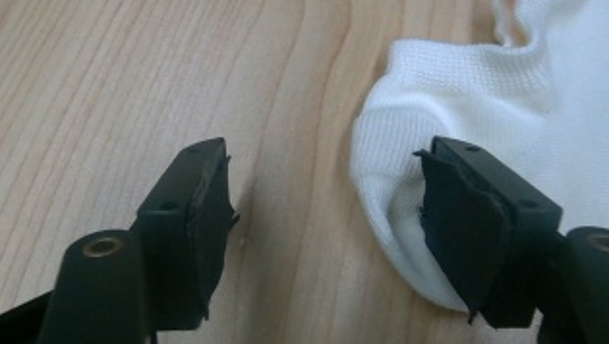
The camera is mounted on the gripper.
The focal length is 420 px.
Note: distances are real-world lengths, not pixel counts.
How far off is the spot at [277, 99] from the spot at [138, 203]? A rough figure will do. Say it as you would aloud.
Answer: Five centimetres.
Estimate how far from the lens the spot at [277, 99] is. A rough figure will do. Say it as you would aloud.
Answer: Twelve centimetres.
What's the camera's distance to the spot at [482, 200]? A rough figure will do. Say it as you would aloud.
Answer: Seven centimetres.
